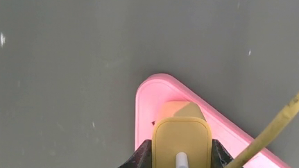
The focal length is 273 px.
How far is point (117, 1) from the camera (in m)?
0.18
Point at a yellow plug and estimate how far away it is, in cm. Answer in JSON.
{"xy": [181, 137], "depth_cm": 12.3}
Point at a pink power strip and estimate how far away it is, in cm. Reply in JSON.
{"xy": [159, 88], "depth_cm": 16.4}
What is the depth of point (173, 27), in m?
0.19
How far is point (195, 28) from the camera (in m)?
0.19
